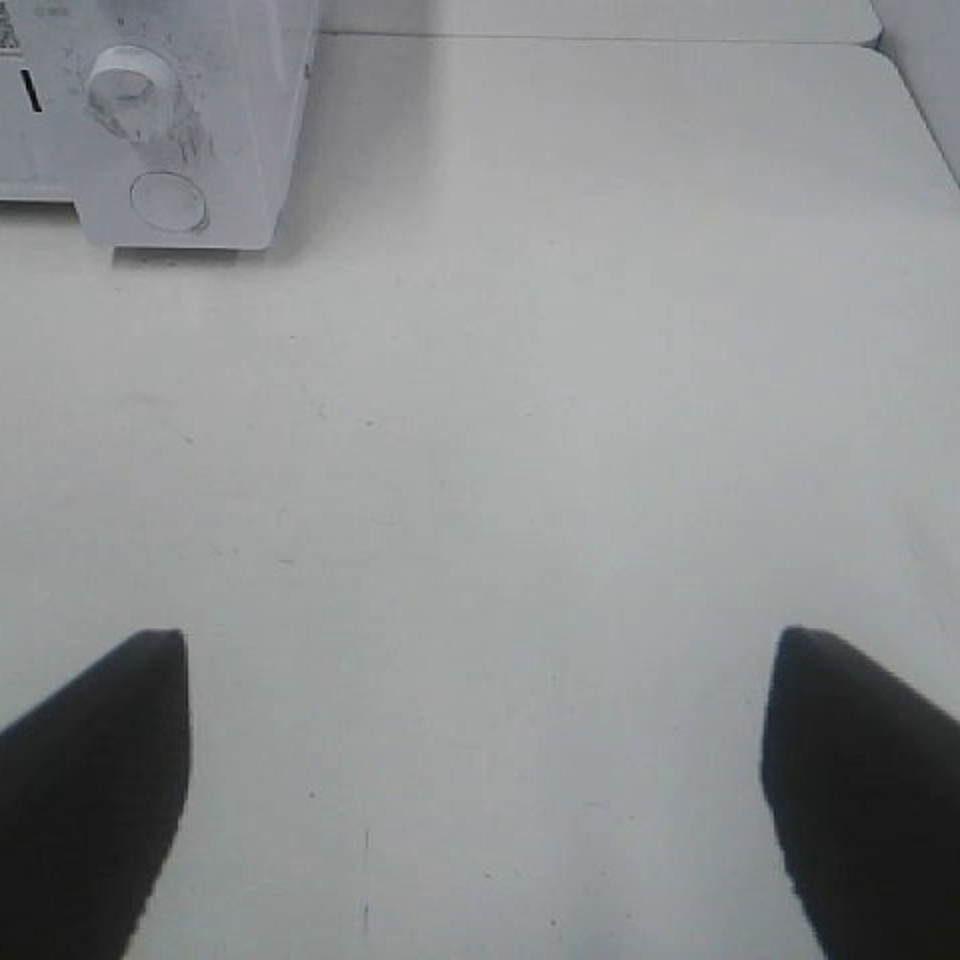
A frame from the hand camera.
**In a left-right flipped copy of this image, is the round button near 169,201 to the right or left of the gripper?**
Right.

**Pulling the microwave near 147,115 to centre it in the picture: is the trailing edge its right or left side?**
Left.

